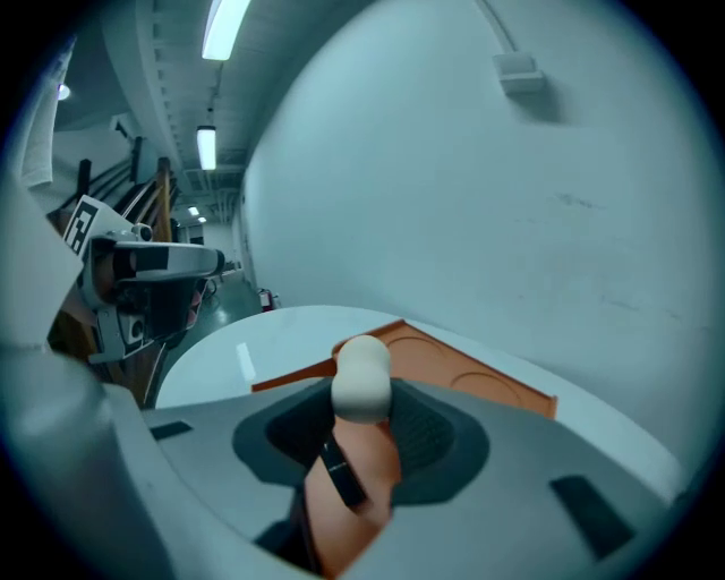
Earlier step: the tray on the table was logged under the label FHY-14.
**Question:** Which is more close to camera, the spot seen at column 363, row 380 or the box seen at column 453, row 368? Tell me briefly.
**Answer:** Should be the spot seen at column 363, row 380.

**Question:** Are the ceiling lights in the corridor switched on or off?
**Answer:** The ceiling lights are switched on.

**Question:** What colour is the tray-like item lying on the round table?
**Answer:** Orange

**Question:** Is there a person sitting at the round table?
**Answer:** No, nobody is sitting at the table.

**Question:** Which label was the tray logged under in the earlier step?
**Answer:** The tray was logged under the label FHY-14.

